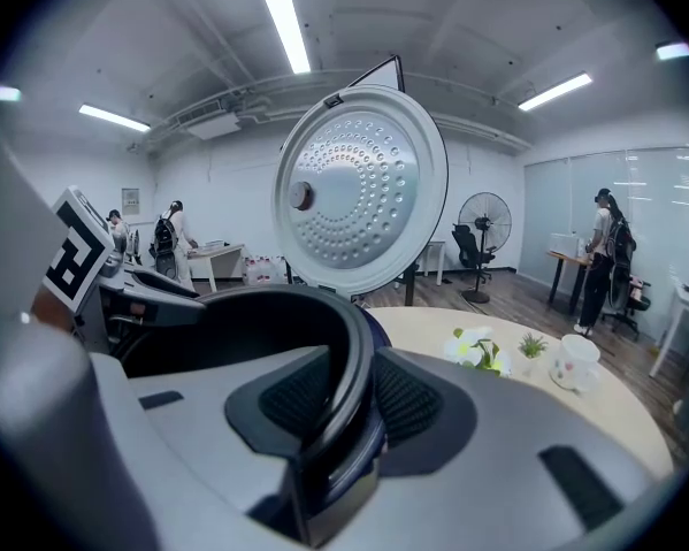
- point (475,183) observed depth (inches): 100
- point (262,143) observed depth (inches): 97
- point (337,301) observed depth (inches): 6
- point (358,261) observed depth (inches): 8
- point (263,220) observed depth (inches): 112
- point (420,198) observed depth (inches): 6
